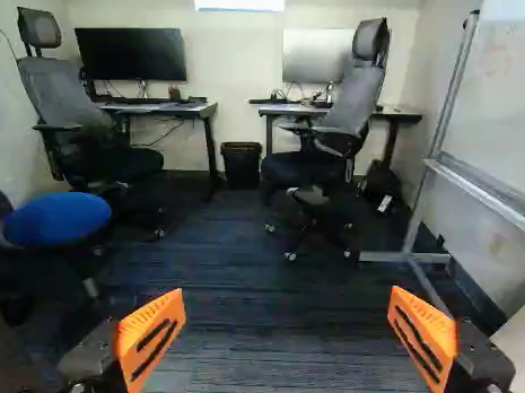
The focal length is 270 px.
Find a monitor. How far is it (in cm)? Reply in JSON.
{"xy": [115, 53], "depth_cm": 209.0}
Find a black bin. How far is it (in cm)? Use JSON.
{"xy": [241, 156], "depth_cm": 245.2}
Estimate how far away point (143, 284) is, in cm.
144.1
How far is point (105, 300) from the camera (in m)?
1.311
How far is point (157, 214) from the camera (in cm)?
208.1
